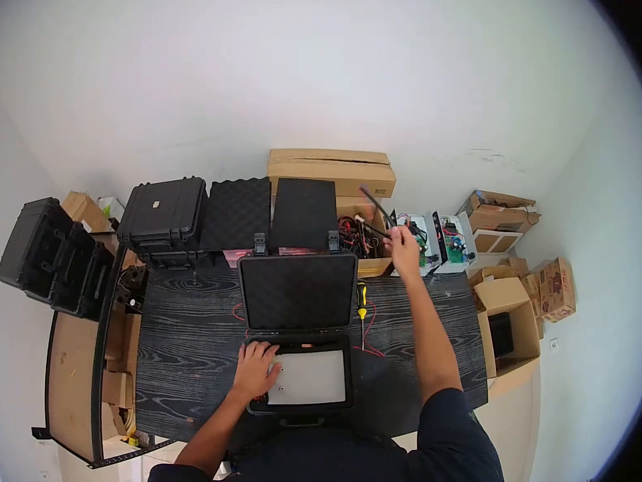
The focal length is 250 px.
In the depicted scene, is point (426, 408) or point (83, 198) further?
point (83, 198)

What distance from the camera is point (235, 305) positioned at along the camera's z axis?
73.7cm

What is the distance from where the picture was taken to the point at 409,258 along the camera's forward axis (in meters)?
0.56

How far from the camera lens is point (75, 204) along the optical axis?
0.86m

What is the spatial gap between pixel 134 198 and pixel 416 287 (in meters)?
0.84

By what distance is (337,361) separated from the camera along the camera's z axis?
2.013 ft

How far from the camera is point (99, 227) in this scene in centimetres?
107.5

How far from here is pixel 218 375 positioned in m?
0.62

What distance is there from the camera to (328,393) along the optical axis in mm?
568

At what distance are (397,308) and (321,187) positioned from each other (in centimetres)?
47.0

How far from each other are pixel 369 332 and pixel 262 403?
1.248 ft

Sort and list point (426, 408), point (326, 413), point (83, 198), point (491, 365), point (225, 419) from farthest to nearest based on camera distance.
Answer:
point (83, 198)
point (491, 365)
point (326, 413)
point (225, 419)
point (426, 408)

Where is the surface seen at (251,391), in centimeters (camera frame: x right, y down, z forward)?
(-15.3, 35.4, 49.6)

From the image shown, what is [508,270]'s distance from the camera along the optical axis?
153.6cm

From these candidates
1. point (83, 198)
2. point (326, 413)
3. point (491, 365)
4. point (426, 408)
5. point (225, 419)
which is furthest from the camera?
point (83, 198)

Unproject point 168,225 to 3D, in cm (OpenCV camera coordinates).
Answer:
(-41.2, -4.3, 59.3)

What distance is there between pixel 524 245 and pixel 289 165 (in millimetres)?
2025

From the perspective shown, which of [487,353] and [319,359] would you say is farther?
[487,353]

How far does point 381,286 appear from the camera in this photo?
0.81 m

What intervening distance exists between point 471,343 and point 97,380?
126.4 centimetres

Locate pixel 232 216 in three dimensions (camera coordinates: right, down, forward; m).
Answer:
(-0.253, -0.070, 0.691)

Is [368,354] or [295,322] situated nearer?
[295,322]

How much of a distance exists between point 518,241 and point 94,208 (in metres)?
3.03
